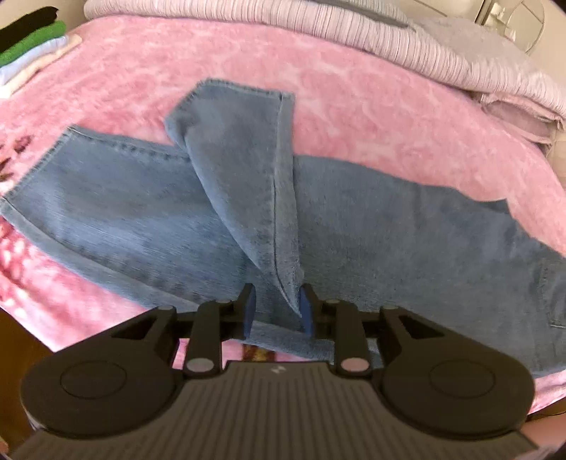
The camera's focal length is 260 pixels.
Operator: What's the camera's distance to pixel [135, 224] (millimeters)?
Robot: about 221 mm
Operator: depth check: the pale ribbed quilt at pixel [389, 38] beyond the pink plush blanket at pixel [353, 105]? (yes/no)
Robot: yes
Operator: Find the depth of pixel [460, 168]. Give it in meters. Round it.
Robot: about 0.41 m
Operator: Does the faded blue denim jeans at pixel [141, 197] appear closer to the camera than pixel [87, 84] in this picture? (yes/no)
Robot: yes
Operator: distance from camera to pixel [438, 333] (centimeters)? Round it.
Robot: about 7 cm
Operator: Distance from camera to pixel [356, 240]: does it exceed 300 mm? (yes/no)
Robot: no
